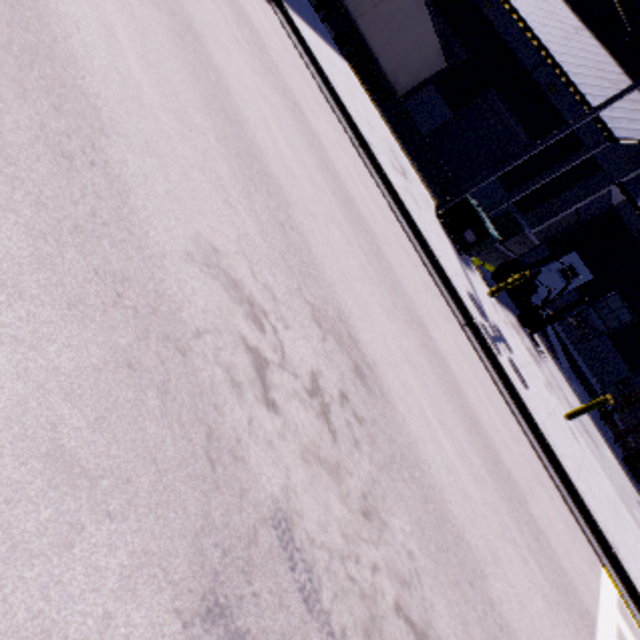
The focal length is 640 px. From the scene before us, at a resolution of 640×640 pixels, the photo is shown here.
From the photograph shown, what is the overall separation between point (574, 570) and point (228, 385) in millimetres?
8679

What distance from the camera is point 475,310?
1576 cm

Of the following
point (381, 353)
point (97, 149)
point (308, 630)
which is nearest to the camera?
point (308, 630)

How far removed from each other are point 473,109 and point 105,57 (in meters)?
25.3

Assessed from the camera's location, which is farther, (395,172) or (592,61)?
(592,61)

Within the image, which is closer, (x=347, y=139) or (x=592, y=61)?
(x=347, y=139)

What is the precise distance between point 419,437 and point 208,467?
4488mm

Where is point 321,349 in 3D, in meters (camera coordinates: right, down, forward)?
(-0.02, 0.28, 7.15)

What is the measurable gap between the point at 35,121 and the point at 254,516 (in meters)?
3.30

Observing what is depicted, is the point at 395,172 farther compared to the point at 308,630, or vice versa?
the point at 395,172

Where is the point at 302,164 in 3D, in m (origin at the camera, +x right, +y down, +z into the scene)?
(-0.31, -2.66, 10.62)

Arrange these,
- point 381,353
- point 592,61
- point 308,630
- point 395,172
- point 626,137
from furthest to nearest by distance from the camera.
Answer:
point 592,61
point 626,137
point 395,172
point 381,353
point 308,630

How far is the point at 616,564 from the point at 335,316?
362 inches

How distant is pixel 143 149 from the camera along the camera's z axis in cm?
588

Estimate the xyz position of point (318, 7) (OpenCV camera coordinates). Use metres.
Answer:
(-0.06, -14.64, 28.60)

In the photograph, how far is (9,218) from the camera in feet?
12.5

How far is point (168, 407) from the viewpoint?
4330 mm

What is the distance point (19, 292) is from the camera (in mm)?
3605

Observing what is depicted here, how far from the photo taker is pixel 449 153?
29.2 metres

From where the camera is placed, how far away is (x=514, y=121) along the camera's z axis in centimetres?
2823

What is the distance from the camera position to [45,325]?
3.67m

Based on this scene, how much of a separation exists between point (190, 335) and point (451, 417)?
19.9ft

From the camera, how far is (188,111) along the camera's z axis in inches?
290
